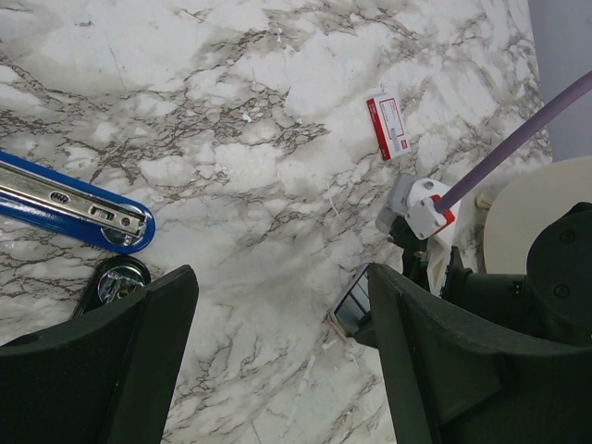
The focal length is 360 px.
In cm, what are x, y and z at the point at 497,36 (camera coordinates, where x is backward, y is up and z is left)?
(-58.1, 30.8, -32.0)

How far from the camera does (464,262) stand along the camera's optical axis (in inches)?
19.42

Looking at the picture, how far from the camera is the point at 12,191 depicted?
0.635ft

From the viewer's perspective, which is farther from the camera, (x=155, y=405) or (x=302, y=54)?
(x=302, y=54)

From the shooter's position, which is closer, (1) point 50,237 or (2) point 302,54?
(1) point 50,237

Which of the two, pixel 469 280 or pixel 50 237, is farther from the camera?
pixel 469 280

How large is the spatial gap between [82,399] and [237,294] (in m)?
0.23

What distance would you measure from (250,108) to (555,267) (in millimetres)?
247

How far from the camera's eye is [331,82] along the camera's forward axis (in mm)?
366

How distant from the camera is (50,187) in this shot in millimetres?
204

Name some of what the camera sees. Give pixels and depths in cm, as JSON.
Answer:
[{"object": "stapler", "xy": [79, 208], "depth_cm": 21.1}]

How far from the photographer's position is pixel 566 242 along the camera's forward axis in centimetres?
16.8

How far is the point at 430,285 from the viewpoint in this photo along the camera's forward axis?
0.24 meters

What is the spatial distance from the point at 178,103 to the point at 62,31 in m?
0.08

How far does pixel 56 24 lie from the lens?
23.1 centimetres

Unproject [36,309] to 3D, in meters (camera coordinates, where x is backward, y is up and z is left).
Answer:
(-0.218, -0.050, 0.160)

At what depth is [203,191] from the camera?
11.15 inches

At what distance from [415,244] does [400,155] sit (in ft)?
0.76
